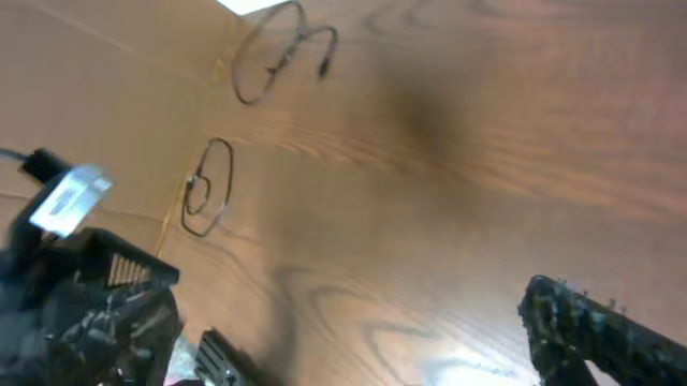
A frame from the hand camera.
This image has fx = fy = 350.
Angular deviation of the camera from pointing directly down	43 deg
